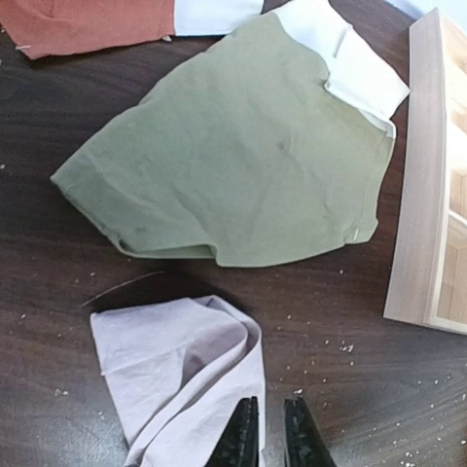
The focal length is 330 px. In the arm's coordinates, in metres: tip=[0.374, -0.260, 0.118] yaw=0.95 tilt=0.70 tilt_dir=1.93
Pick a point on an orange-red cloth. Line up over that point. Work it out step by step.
Orange-red cloth: pixel (86, 23)
Spot straight below the gripper: (202, 351)
Error right in the picture ≈ -0.098 m
Error up in the picture ≈ 0.215 m
Picture right, in the arm's axes = (cos(yaw), sin(yaw)) = (cos(0.95), sin(0.95)) = (0.582, 0.813)
Picture up, in the arm's axes = (-sin(yaw), cos(yaw)) = (-0.813, 0.582)
Move = error right × picture right + error up × picture up = -0.098 × (0.582, 0.813) + 0.215 × (-0.813, 0.582) = (-0.232, 0.045) m
Goal = tip + move = (0.374, -0.260) + (-0.232, 0.045) = (0.142, -0.215) m
Distance to move = √((-0.232)² + 0.045²) = 0.236 m
Lined up before the move (within 0.02 m)? 0.236 ≥ 0.02, so no
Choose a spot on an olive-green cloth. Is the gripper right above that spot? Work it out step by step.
Olive-green cloth: pixel (241, 165)
Spot straight below the gripper: (202, 351)
Error right in the picture ≈ 0.024 m
Error up in the picture ≈ 0.117 m
Picture right, in the arm's axes = (cos(yaw), sin(yaw)) = (cos(0.95), sin(0.95)) = (0.582, 0.813)
Picture up, in the arm's axes = (-sin(yaw), cos(yaw)) = (-0.813, 0.582)
Move = error right × picture right + error up × picture up = 0.024 × (0.582, 0.813) + 0.117 × (-0.813, 0.582) = (-0.081, 0.088) m
Goal = tip + move = (0.374, -0.260) + (-0.081, 0.088) = (0.293, -0.172) m
Distance to move = √((-0.081)² + 0.088²) = 0.120 m
Lined up (within 0.02 m)? 0.120 ≥ 0.02, so no
